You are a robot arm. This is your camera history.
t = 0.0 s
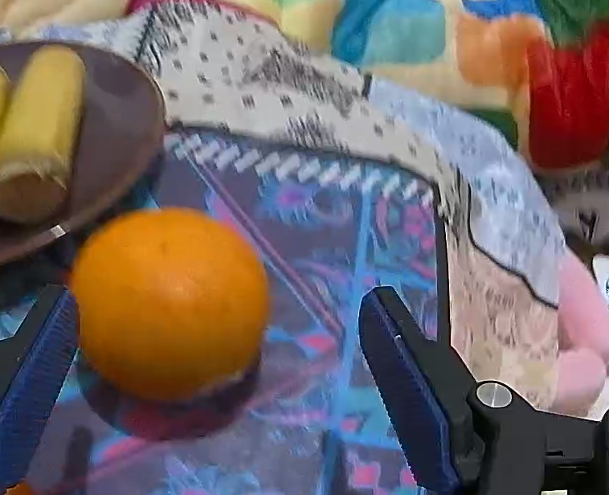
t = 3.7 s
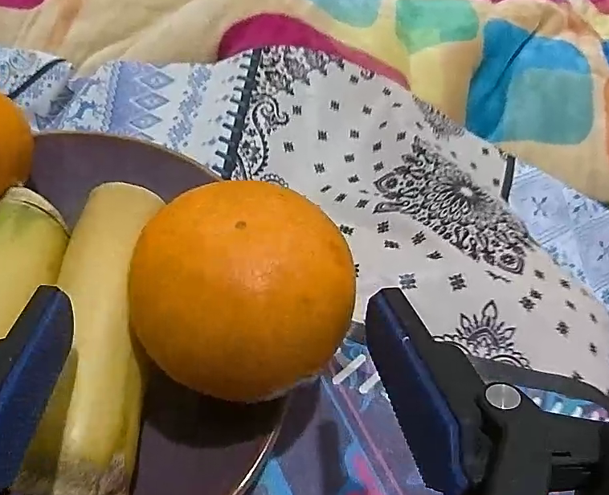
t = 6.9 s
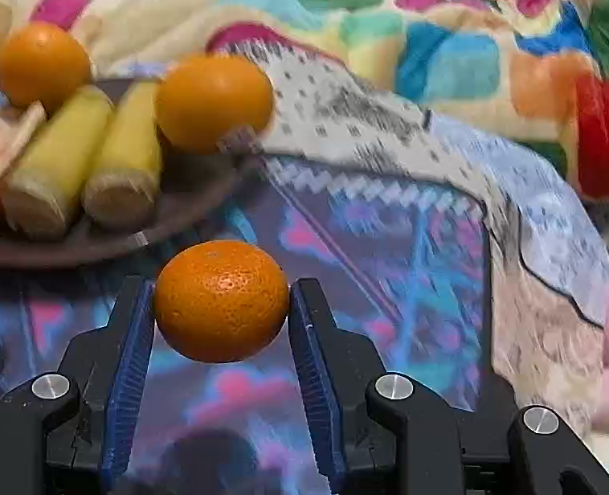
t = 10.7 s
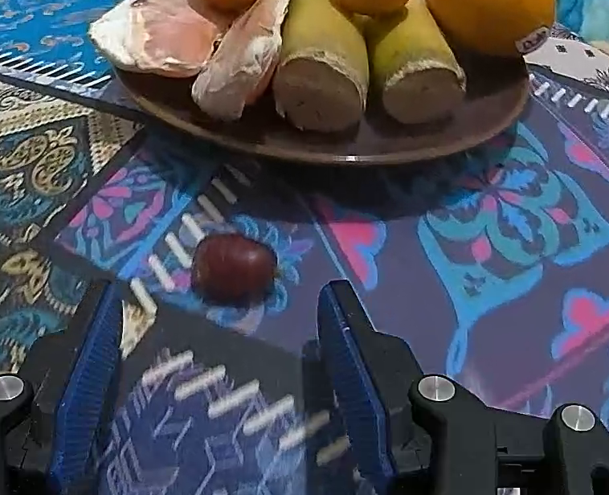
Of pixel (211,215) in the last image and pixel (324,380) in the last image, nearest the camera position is pixel (324,380) in the last image.
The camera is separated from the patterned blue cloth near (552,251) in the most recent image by 16.6 centimeters.
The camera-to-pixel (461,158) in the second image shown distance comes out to 31.7 centimeters.
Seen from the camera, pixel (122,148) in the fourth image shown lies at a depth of 18.4 centimeters.
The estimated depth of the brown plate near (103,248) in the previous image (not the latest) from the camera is 19.8 centimeters.
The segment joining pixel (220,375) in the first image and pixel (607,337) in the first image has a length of 37.8 centimeters.
